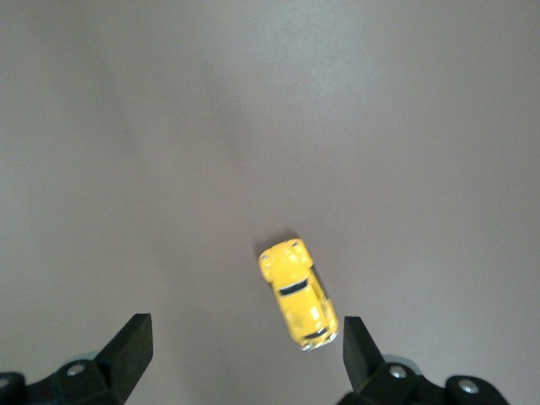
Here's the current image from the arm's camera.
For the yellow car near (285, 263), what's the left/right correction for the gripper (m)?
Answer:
0.024 metres to the right.
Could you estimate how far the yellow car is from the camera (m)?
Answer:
Approx. 0.293 metres.
